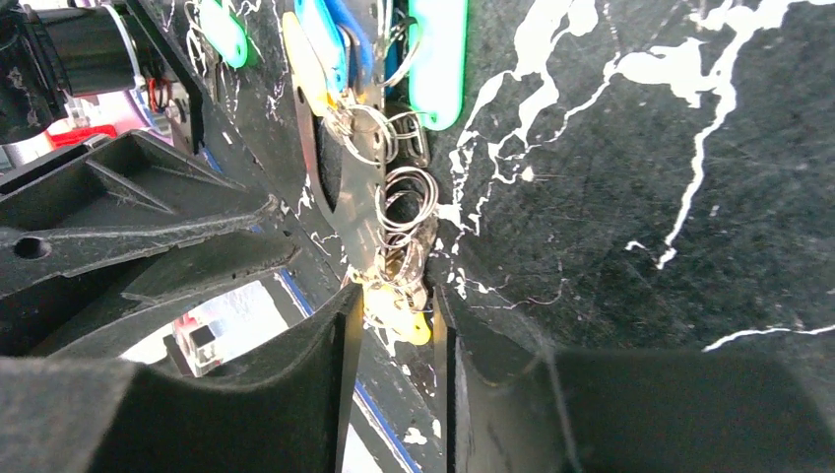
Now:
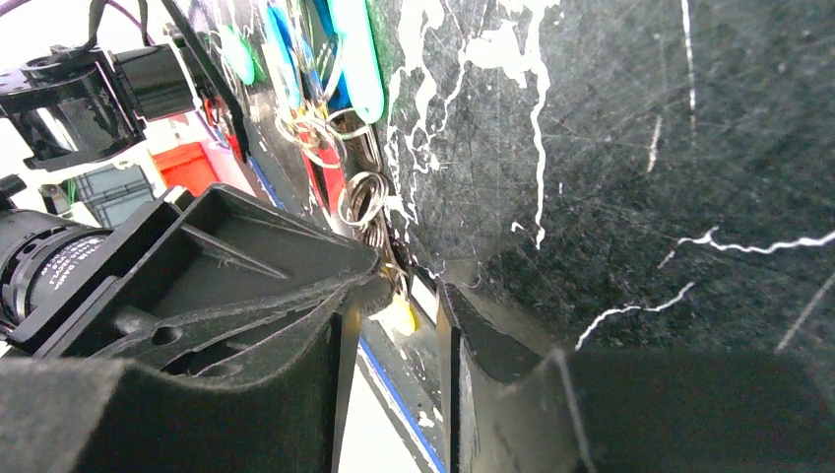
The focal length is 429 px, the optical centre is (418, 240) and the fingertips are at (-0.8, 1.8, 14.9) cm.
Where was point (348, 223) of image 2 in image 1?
[375, 226]
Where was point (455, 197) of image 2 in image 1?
[549, 211]
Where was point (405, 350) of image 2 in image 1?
[410, 364]
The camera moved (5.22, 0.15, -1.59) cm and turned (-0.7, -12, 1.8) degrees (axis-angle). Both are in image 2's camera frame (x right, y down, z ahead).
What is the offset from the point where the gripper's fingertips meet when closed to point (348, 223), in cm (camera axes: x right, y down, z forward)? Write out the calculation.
In image 1: (375, 226)
Lens distortion: small
Corrected for the turn = (375, 226) rotated by (0.7, 12, -1.8) degrees = (465, 221)
Parallax in x = 465 - 348 = 117 px
Pixels from centre = 465 - 418 = 47 px
Depth = (focal length * move right - pixels from centre * move ahead) / parallax = (429 * 5.22 - 47 * (-1.59)) / 117 = (2239.38 - (-74.73)) / 117 = 2314.11 / 117 = 19.8 cm
Right of the camera = (x - centre x) * depth / focal length = (348 - 418) * 19.8 / 429 = -3.2 cm
Down from the camera = (y - centre y) * depth / focal length = (223 - 240) * 19.8 / 429 = -0.8 cm
Offset = (right, down, depth) - fingertips = (-3.2, -0.8, 19.8) - (-0.8, 1.8, 14.9) = (-2.4, -2.6, 4.9) cm
Between the fingers? no
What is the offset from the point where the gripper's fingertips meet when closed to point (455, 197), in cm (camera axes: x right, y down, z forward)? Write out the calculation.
In image 1: (549, 211)
Lens distortion: small
Corrected for the turn = (549, 211) rotated by (0.7, 12, -1.8) degrees = (655, 197)
Parallax in x = 655 - 455 = 200 px
Pixels from centre = 655 - 418 = 237 px
Depth = (focal length * move right - pixels from centre * move ahead) / parallax = (429 * 5.22 - 237 * (-1.59)) / 200 = (2239.38 - (-376.83)) / 200 = 2616.21 / 200 = 13.1 cm
Right of the camera = (x - centre x) * depth / focal length = (455 - 418) * 13.1 / 429 = 1.1 cm
Down from the camera = (y - centre y) * depth / focal length = (197 - 240) * 13.1 / 429 = -1.3 cm
Offset = (right, down, depth) - fingertips = (1.1, -1.3, 13.1) - (-0.8, 1.8, 14.9) = (1.9, -3.1, -1.8) cm
Between the fingers? no
